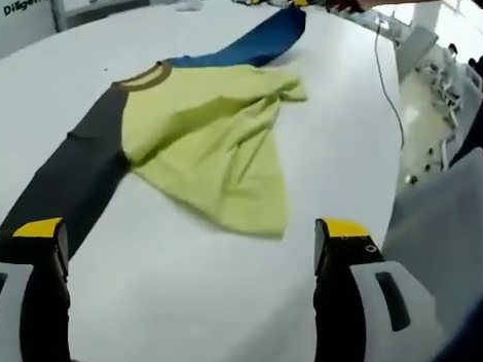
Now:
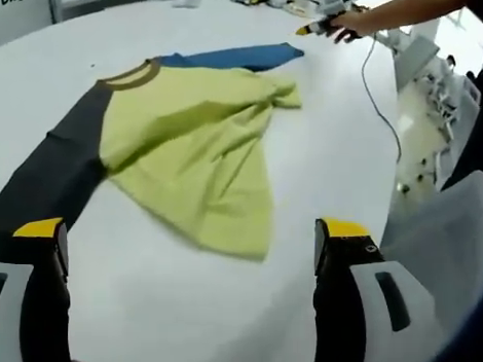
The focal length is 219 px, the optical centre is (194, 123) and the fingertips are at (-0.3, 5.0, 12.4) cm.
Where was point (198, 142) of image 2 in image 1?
[214, 134]
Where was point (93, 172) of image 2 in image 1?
[117, 167]
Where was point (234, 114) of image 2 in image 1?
[246, 108]
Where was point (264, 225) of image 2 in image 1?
[280, 207]
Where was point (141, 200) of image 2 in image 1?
[165, 188]
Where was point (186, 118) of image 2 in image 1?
[202, 113]
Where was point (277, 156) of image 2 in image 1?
[288, 145]
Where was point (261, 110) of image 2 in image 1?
[270, 103]
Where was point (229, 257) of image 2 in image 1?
[249, 237]
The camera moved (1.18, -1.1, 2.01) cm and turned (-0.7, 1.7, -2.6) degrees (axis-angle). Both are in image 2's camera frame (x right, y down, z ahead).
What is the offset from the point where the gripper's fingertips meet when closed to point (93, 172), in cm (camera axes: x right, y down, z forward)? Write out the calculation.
Match in image 1: (117, 167)
Lens distortion: too large to triangulate
Depth by eye ≈ 21.7 cm
Right of the camera ≈ -11.1 cm
Down from the camera ≈ 5.3 cm
From the fingertips = (right, down, depth) − fingertips = (-11.1, 5.3, 21.7) − (-0.3, 5.0, 12.4) = (-10.8, 0.3, 9.3) cm
Is that point where the fingertips would close? no
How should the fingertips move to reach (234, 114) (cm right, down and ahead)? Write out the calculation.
Match in image 1: (246, 108)
Lens distortion: small
Without the rotation = (246, 108) rotated by (0.7, -1.7, 2.6) degrees = (240, 108)
Disparity in x = 240 − 234 = 6 px, too small to triangulate
Depth by eye ≈ 30.6 cm
Right of the camera = (x − centre x) × depth / focal length = (234 − 194) × 30.6 / 219 = 5.6 cm
Down from the camera = (y − centre y) × depth / focal length = (114 − 123) × 30.6 / 219 = -1.3 cm
From the fingertips = (right, down, depth) − fingertips = (5.6, -1.3, 30.6) − (-0.3, 5.0, 12.4) = (5.9, -6.3, 18.2) cm
Is that point where the fingertips would close? no
